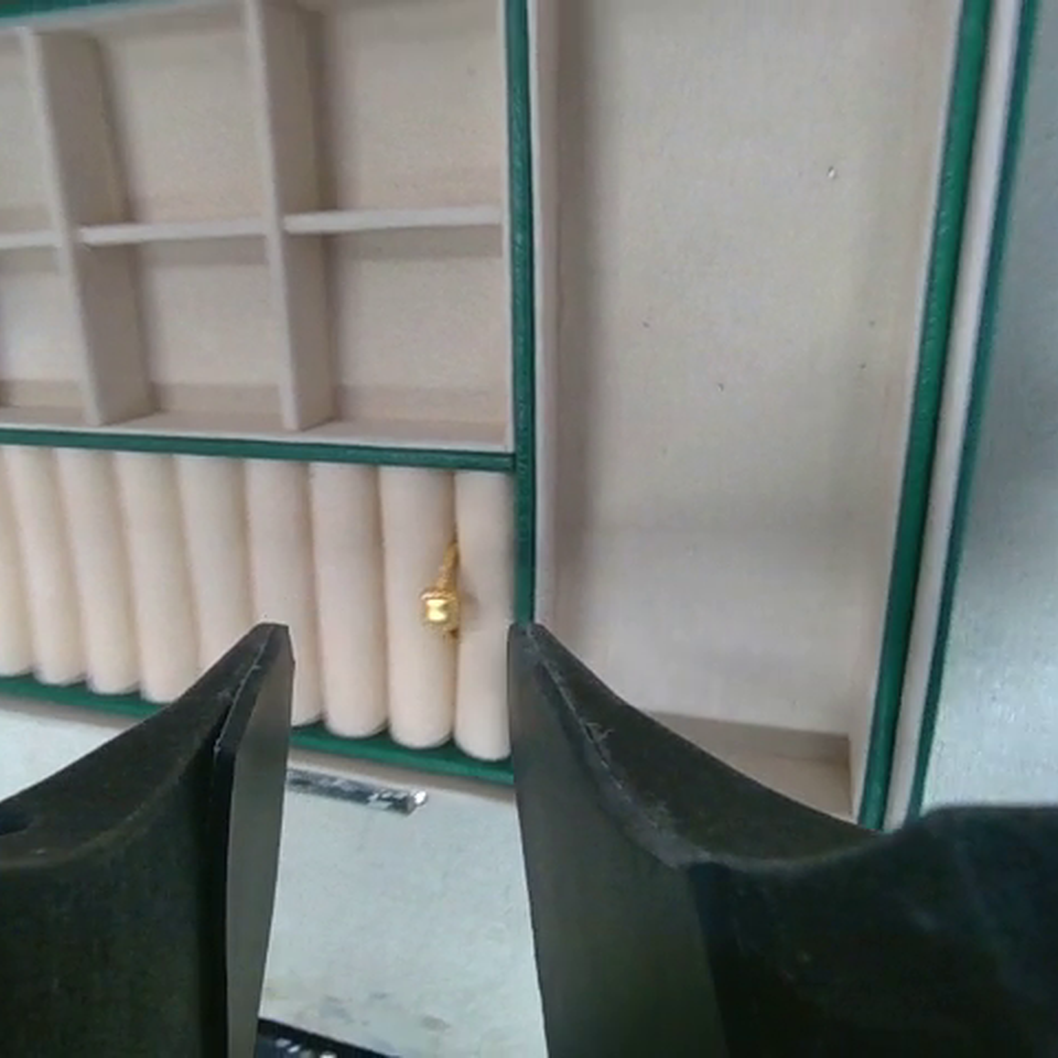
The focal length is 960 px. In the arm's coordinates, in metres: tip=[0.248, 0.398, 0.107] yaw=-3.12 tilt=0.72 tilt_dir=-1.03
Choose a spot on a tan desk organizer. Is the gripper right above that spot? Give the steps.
Tan desk organizer: at (426, 318)
Where the gripper would land: (484, 567)
Gap right in the picture: about -0.015 m
Gap up in the picture: about 0.046 m
Picture right, in the arm's axes = (cos(yaw), sin(yaw)) = (cos(-3.12), sin(-3.12)) = (-1.000, -0.022)
Picture up, in the arm's axes = (-sin(yaw), cos(yaw)) = (0.022, -1.000)
Move = gap right * picture right + gap up * picture up = -0.015 * (-1.000, -0.022) + 0.046 * (0.022, -1.000) = (0.016, -0.046) m
Goal = tip + move = (0.248, 0.398) + (0.016, -0.046) = (0.264, 0.352) m
Length of the move = sqrt(0.016^2 + (-0.046)^2) = 0.049 m
Lined up (within 0.02 m)? 0.049 >= 0.02, so no
